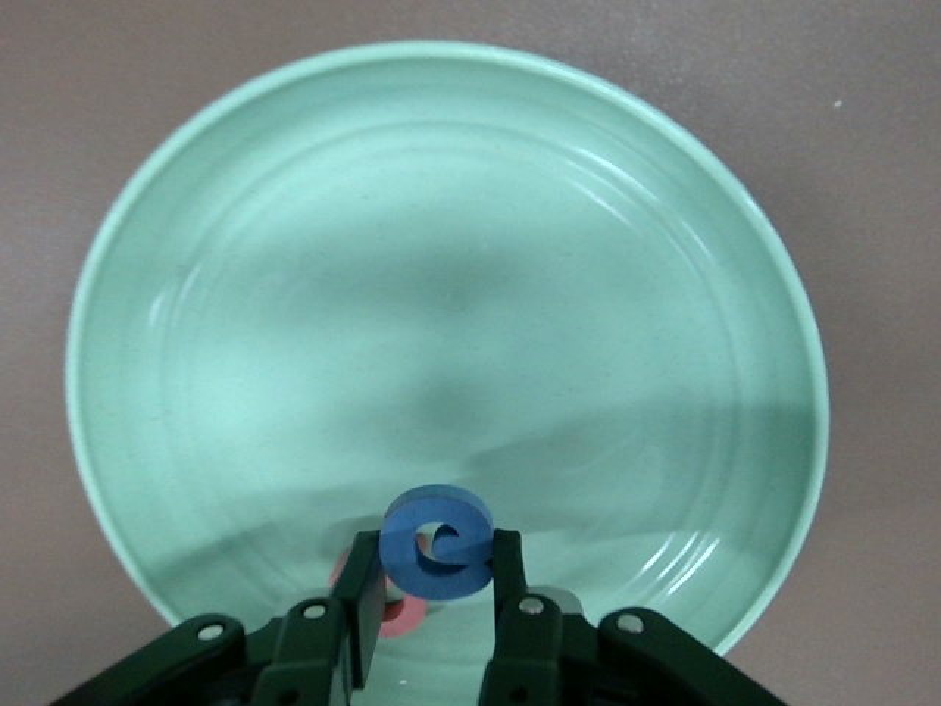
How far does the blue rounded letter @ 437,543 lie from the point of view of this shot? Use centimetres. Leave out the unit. 14.8
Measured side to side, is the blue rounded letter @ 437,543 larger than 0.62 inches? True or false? true
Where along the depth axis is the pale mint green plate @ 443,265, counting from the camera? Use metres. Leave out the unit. 0.158
